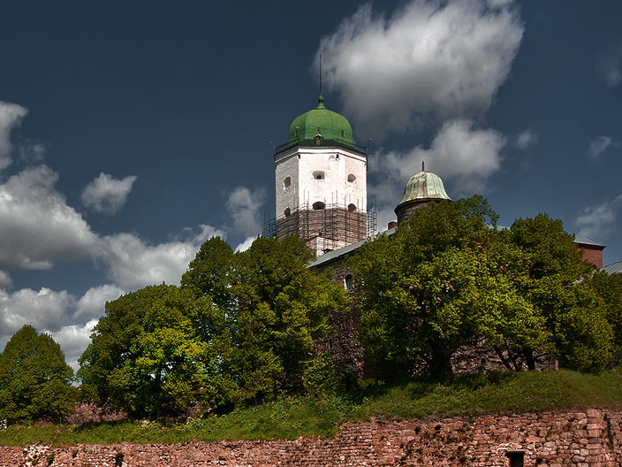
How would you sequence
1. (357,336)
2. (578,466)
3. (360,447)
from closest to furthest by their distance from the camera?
(578,466) → (360,447) → (357,336)

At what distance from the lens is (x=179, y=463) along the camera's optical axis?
37.7 meters

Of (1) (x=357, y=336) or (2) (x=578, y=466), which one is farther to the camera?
(1) (x=357, y=336)

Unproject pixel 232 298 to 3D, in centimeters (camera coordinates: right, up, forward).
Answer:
(-495, -414, 4606)

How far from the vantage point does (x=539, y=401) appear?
2866cm

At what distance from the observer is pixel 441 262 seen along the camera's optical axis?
33.7 meters

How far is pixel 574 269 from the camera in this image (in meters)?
35.0

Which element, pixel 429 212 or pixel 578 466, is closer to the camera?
pixel 578 466

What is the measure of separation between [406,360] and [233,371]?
1193 cm

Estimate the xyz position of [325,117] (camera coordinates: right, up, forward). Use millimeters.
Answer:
(1578, 12493, 78041)

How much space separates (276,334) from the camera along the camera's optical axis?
43.1 metres

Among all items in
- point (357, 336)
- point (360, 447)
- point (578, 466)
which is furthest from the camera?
point (357, 336)

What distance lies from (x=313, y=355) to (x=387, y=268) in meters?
10.8

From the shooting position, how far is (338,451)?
32.8 metres

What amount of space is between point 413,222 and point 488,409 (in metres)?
10.8

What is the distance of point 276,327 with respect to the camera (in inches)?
1718

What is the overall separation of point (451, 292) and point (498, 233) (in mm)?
4198

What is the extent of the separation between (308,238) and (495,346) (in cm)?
4100

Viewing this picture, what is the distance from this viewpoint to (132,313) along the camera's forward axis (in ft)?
154

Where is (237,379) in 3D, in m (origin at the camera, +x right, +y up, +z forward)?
(-4.41, -8.77, 43.69)

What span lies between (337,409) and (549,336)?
34.1ft

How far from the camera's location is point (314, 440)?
33.8 m

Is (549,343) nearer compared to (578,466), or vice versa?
(578,466)
